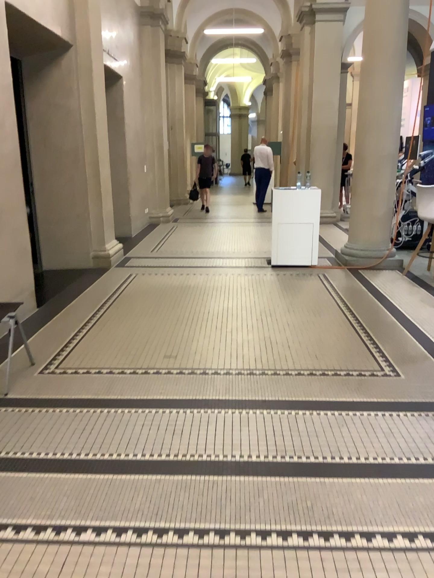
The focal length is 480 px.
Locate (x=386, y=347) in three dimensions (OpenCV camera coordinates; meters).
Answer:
(1.29, 0.49, 3.67)

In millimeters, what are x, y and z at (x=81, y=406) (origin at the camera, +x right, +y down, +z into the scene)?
(-793, 729, 2848)

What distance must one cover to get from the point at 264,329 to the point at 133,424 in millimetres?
1713

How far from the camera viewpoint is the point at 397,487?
84.0 inches

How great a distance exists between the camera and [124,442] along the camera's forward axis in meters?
2.49

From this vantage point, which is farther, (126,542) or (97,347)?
(97,347)

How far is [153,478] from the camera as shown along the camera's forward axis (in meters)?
2.20

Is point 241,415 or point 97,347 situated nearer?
point 241,415

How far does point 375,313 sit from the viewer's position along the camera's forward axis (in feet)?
14.6

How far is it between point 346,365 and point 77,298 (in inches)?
113

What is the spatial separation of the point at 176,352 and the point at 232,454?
53.0 inches

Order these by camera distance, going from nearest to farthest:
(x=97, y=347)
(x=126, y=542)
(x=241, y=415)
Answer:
(x=126, y=542) < (x=241, y=415) < (x=97, y=347)

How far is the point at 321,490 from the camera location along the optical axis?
2.12 metres

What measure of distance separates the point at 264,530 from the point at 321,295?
333cm

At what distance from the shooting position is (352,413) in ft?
9.07

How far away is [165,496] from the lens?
2086 mm

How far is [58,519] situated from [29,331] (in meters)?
2.41

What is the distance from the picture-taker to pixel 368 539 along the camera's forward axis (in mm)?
1835

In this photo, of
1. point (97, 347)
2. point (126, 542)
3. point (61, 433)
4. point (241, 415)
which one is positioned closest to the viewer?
point (126, 542)

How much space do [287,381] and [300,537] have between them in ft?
4.40

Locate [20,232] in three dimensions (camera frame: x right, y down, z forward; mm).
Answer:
(-1708, -438, 4223)

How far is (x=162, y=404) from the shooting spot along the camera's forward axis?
2.87 metres
